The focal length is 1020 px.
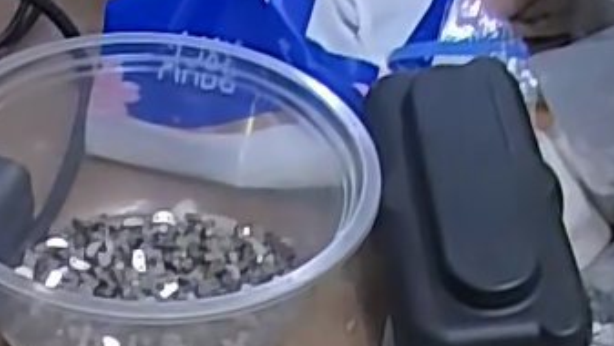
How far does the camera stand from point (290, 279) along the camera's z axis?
0.736 ft

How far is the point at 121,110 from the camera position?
0.325m

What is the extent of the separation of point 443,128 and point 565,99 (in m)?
0.044

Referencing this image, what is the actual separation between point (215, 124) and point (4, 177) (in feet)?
0.228

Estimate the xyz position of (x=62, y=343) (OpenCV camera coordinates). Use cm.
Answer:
(-6.2, 4.3, 25.6)

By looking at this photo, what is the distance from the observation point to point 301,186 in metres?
0.330

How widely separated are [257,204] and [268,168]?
0.041ft

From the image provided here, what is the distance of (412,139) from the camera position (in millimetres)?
296

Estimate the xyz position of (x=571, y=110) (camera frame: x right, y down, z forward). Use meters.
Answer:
(0.080, -0.019, 0.316)

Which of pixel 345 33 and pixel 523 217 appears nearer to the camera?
pixel 523 217

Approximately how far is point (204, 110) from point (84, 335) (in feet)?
0.323

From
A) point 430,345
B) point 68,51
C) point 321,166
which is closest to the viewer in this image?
point 430,345

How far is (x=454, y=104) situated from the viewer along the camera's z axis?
0.301m

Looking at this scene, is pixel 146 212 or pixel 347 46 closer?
pixel 146 212

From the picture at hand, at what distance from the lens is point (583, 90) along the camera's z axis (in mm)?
311

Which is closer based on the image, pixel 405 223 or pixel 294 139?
pixel 405 223

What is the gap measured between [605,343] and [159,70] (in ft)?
0.488

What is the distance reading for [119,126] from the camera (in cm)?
33.0

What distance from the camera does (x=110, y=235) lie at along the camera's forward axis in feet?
0.984

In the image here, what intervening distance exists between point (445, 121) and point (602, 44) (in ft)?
0.166

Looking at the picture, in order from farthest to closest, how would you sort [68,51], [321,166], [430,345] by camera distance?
[321,166], [68,51], [430,345]

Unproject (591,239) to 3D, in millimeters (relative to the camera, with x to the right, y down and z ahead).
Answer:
(84, 20, 310)

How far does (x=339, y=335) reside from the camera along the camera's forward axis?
289 millimetres
